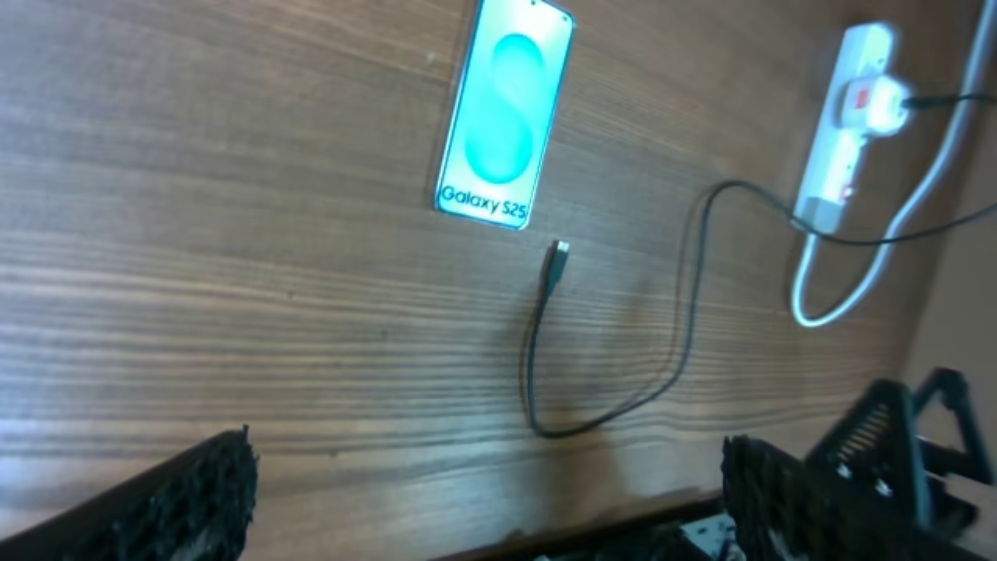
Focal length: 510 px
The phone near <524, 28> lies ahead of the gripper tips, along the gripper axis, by 0.285 m.
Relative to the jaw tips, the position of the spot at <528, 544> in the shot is lower.
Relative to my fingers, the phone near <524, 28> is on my right.
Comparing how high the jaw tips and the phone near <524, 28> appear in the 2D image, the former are lower.
